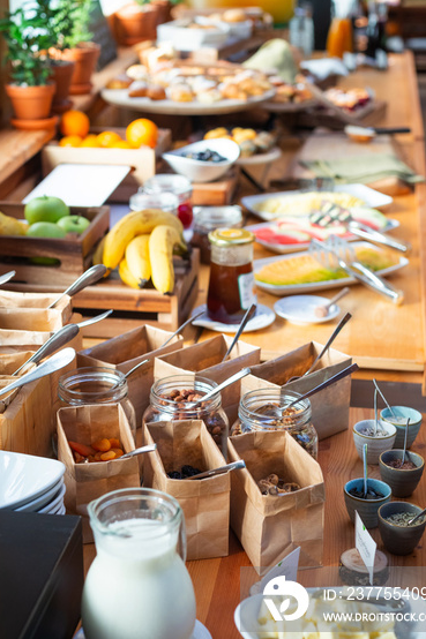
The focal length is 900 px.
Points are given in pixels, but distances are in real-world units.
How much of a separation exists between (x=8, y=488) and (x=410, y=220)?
1.61 meters

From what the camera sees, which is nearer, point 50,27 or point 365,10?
point 50,27

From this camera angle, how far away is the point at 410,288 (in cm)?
195

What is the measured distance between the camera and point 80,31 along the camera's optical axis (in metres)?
3.04

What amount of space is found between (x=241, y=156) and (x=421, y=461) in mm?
1485

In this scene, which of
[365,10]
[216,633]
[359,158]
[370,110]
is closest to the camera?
[216,633]

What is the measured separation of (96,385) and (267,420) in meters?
0.25

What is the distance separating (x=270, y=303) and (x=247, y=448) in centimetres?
75

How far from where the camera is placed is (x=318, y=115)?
3.15 meters

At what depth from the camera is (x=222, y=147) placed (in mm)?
2446

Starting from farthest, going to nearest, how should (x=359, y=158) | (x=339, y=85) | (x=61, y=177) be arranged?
(x=339, y=85) > (x=359, y=158) > (x=61, y=177)

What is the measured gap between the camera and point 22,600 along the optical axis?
0.84m

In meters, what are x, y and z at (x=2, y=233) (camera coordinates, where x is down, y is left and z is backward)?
(-0.17, 0.43, -1.81)

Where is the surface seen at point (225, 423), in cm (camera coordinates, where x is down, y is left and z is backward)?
(14, -2, -121)

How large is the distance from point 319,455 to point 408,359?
1.19ft

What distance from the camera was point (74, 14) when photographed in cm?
305

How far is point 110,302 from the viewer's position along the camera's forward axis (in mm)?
1754

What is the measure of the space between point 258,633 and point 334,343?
0.83m

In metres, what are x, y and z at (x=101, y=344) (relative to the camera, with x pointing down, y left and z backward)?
(0.04, 0.17, -1.38)

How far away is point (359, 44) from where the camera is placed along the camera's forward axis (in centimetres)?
498

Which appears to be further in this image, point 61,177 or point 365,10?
point 365,10

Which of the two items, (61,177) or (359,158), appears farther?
(359,158)

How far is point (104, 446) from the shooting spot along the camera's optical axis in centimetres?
117
